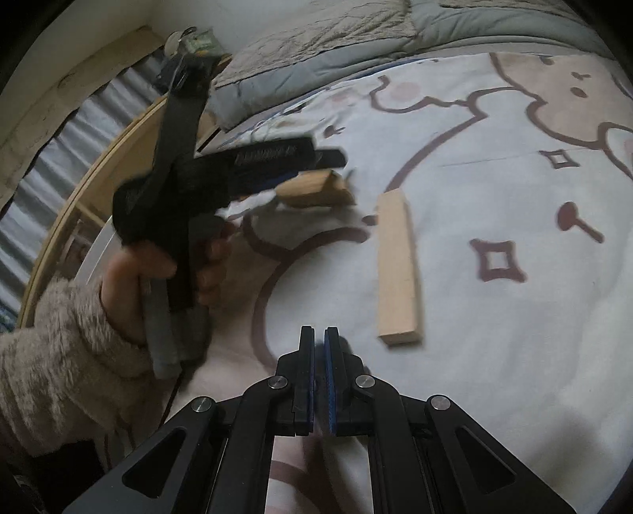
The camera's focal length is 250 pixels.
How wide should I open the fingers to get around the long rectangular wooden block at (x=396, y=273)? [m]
0.021 m

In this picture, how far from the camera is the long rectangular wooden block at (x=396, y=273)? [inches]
4.5 in

